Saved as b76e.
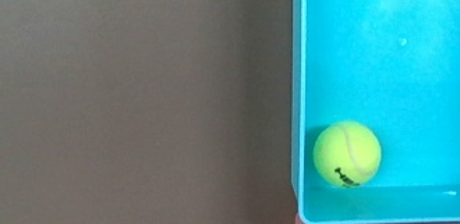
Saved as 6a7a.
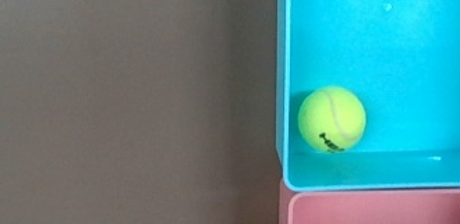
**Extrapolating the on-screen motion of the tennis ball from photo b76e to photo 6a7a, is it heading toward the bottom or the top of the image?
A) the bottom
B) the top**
B)

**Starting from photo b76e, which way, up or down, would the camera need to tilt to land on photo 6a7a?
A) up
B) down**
B)

